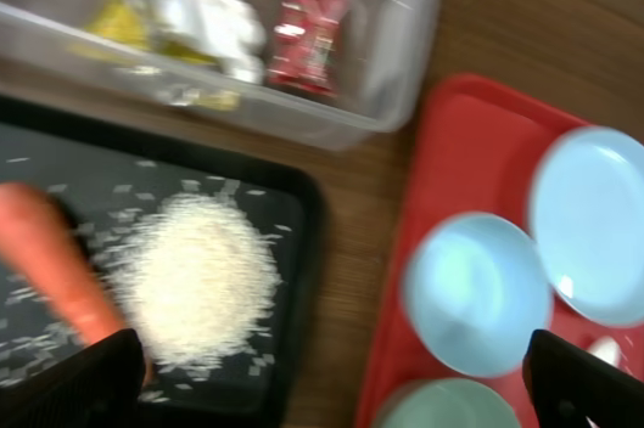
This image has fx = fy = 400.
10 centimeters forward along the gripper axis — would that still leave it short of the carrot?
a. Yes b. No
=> a
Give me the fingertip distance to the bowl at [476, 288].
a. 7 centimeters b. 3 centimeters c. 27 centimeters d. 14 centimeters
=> c
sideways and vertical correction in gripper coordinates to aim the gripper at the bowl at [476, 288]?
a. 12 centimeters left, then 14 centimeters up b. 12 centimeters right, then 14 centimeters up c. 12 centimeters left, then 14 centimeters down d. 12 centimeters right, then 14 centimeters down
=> d
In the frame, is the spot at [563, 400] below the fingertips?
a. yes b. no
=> a
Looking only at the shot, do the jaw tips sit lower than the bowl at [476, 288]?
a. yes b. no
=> a
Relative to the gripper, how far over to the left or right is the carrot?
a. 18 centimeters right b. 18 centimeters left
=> b
